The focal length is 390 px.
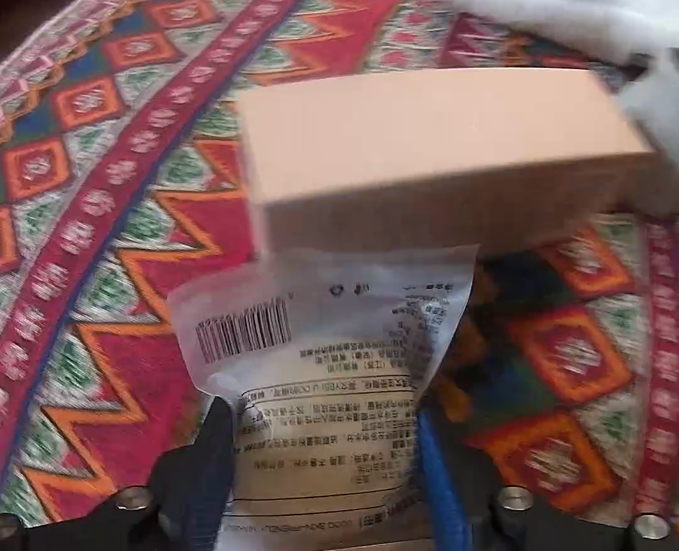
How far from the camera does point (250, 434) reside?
0.10 m

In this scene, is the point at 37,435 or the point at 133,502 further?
the point at 37,435

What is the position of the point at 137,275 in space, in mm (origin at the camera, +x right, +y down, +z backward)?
(-82, 0, -144)

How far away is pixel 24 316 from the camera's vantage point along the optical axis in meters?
0.13

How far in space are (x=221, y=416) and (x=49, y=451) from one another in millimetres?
88

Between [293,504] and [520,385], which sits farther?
[520,385]

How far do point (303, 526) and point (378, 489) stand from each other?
0.077 feet

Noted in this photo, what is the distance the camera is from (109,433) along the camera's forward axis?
11.6 cm

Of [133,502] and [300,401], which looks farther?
[300,401]

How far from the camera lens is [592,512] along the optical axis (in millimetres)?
112

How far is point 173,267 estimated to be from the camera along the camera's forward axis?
14.6 centimetres

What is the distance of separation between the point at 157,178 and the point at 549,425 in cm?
20.0

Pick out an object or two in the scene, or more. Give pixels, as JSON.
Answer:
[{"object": "tan cardboard box", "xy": [432, 155]}, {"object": "clear plastic packet", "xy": [332, 337]}]

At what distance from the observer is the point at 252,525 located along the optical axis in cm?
9.0

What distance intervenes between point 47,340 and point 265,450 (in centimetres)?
11.0

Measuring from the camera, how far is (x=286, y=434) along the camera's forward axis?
0.10m

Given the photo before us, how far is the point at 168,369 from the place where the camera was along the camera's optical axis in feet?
0.42

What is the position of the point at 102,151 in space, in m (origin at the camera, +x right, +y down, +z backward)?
(-0.125, -0.066, -0.172)
